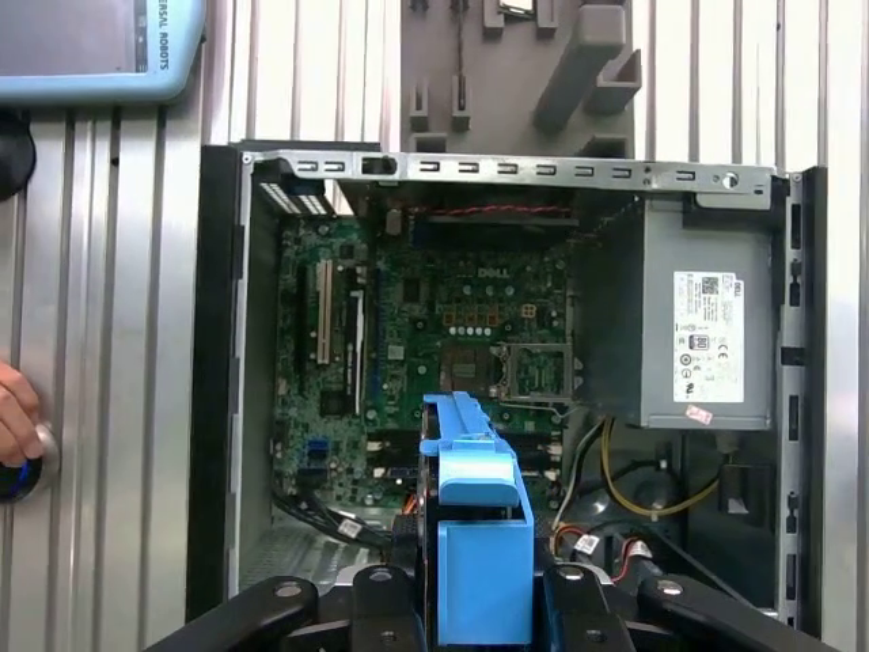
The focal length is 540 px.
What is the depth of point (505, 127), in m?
0.476
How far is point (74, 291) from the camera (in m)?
0.473
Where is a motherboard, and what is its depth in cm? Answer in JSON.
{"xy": [435, 341], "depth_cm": 45.8}
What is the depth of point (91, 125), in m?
0.477
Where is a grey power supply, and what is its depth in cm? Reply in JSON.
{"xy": [679, 325], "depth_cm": 32.0}
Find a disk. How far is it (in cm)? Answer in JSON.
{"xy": [475, 529], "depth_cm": 12.0}
